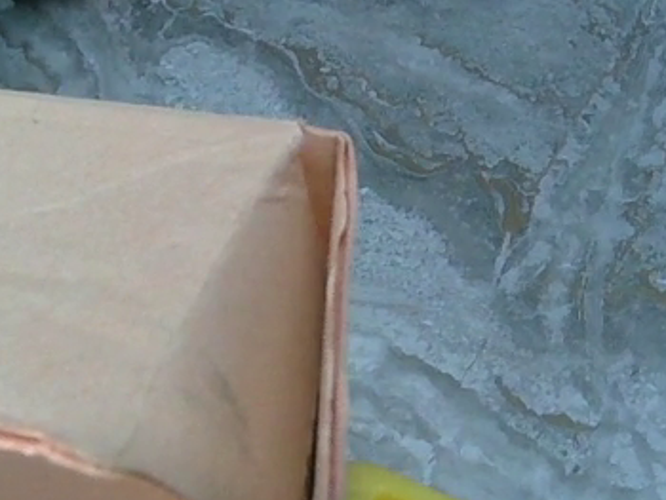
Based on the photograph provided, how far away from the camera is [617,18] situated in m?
0.315

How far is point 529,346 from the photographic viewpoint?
287 mm

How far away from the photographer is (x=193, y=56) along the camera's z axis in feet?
1.030

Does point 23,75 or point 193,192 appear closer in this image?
point 193,192

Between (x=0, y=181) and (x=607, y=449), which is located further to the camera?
(x=607, y=449)

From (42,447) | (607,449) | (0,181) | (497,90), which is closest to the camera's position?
(42,447)

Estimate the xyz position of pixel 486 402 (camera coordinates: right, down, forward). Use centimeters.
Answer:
(5.7, 5.7, 28.3)

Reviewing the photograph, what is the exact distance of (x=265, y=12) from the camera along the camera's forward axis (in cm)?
31.8

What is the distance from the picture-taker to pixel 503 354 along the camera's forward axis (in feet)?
0.941

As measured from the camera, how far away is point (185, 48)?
12.39 inches

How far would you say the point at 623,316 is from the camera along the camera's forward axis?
28.9cm

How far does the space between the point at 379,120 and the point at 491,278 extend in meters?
0.079

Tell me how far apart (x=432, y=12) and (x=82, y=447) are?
0.295m

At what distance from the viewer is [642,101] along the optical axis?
30.7 centimetres

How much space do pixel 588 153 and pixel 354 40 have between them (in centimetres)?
10.7

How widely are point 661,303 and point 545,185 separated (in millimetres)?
63

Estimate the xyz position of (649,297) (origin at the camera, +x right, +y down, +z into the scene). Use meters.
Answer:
(0.121, 0.018, 0.291)

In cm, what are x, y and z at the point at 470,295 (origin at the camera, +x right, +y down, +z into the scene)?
(5.3, 1.8, 29.2)

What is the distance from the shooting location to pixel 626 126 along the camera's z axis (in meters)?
0.305

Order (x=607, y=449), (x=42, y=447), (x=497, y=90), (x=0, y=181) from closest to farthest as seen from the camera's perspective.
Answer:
(x=42, y=447) < (x=0, y=181) < (x=607, y=449) < (x=497, y=90)

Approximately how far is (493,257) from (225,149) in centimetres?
22.5

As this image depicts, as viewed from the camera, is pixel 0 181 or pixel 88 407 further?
pixel 0 181
